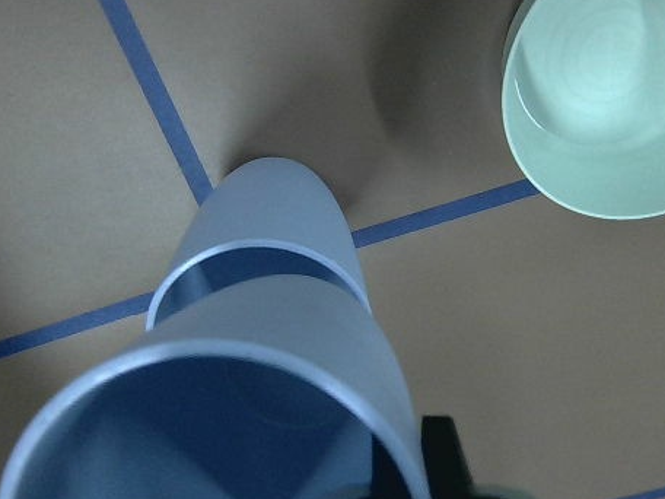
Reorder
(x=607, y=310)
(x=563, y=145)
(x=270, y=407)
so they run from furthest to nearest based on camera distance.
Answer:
(x=607, y=310)
(x=563, y=145)
(x=270, y=407)

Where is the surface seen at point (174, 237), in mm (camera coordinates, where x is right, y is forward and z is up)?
(-76, 331, 6)

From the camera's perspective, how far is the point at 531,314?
14.13 inches

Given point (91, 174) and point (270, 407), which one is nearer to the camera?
point (270, 407)

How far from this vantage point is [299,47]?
0.938 ft

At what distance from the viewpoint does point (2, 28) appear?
280 mm

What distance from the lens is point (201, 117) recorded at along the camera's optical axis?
0.987ft

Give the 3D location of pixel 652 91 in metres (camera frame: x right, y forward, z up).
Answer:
(0.144, 0.296, 0.071)

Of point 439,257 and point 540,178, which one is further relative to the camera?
point 439,257

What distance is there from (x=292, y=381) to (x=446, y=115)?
0.468 ft

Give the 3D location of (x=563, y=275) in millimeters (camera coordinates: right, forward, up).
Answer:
(119, 347, -13)

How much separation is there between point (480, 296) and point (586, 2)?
15.3cm

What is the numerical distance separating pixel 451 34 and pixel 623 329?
0.626 ft

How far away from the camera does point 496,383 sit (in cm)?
38.2

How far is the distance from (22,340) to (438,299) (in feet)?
0.705

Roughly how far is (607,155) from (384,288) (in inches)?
4.94

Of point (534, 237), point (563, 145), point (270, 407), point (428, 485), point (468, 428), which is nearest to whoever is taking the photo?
point (428, 485)

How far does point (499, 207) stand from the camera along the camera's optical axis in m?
0.326

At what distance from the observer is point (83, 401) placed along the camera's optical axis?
15.1 centimetres

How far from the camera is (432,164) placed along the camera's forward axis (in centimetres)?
31.4

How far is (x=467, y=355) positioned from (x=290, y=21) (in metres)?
0.200

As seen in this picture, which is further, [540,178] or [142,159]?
[142,159]

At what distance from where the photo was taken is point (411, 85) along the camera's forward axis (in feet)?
0.968
